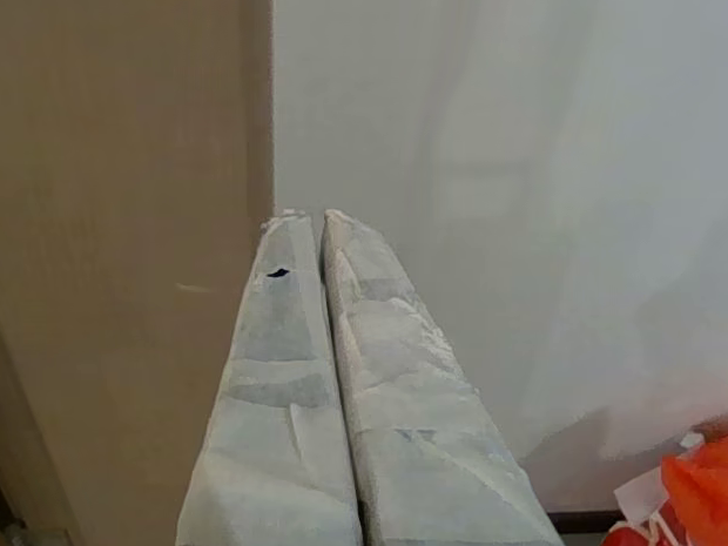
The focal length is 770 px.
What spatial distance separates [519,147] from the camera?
65.1 cm

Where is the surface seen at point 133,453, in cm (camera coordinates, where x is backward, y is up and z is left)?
(-61.8, -15.1, 19.3)

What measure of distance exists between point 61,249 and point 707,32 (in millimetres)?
489

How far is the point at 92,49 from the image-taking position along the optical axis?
1.204 feet

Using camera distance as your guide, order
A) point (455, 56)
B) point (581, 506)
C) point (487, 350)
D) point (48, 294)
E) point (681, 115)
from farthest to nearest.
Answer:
point (581, 506)
point (487, 350)
point (681, 115)
point (455, 56)
point (48, 294)

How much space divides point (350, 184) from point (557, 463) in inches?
21.69

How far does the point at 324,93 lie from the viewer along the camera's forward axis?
1.911ft

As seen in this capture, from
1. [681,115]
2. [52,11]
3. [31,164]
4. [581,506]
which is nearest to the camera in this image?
[52,11]

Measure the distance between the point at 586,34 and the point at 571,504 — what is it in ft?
2.401

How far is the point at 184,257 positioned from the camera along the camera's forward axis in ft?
1.544

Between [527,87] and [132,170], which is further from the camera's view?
[527,87]

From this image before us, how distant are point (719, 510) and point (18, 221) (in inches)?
30.06

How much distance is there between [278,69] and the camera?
22.12 inches

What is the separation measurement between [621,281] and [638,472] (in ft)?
1.283

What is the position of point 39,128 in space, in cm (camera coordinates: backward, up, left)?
(-39.3, 7.8, 17.5)

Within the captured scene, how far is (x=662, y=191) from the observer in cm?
70.9

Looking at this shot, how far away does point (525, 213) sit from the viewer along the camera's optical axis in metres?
0.703

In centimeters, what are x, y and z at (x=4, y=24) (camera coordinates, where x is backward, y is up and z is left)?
(-35.2, 12.2, 17.5)

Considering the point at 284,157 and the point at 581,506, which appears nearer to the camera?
the point at 284,157

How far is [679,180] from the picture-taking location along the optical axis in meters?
0.703

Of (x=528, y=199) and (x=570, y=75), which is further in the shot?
(x=528, y=199)

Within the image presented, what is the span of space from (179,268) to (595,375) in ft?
1.868

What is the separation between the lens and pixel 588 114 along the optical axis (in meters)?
0.639
